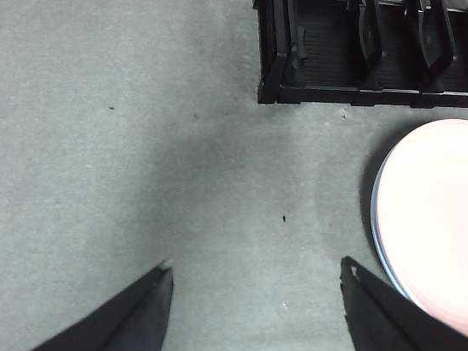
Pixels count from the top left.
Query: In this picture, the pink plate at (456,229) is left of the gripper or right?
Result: right
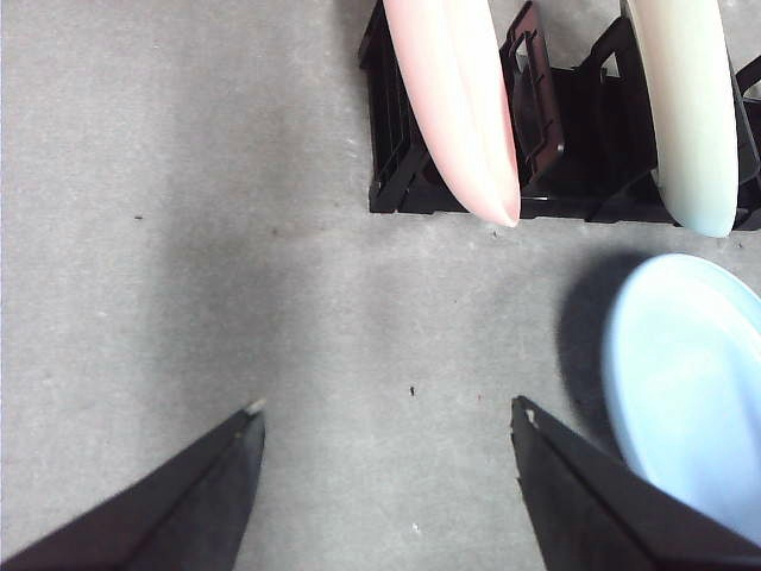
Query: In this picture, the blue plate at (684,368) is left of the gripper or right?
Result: right
